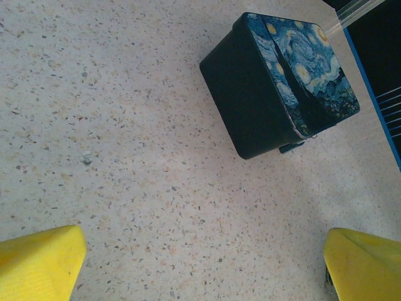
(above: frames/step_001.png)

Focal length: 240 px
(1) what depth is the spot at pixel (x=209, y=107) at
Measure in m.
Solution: ~0.263 metres.
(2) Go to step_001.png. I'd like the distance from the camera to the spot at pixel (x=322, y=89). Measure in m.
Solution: ~0.262 metres.
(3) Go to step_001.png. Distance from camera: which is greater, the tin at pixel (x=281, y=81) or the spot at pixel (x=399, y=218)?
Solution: The spot at pixel (x=399, y=218).
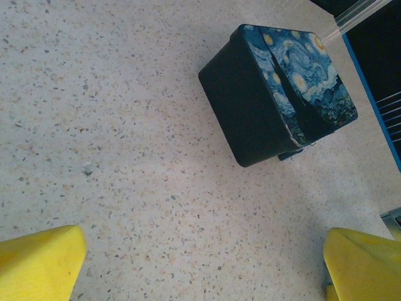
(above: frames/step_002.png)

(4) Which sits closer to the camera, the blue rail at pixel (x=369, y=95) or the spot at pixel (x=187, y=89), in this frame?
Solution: The spot at pixel (x=187, y=89).
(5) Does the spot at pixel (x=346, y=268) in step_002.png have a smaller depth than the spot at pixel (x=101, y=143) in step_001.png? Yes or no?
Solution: Yes.
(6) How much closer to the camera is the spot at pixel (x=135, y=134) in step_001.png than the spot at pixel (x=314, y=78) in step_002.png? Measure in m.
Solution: 0.073 metres.
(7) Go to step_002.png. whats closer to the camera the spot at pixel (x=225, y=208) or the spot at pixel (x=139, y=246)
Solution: The spot at pixel (x=139, y=246).
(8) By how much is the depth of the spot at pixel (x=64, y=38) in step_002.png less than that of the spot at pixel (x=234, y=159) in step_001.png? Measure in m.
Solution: 0.055 metres.
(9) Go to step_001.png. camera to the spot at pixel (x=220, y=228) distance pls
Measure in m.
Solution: ~0.222 metres.
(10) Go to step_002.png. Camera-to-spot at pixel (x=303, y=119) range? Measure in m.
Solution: ~0.232 metres.
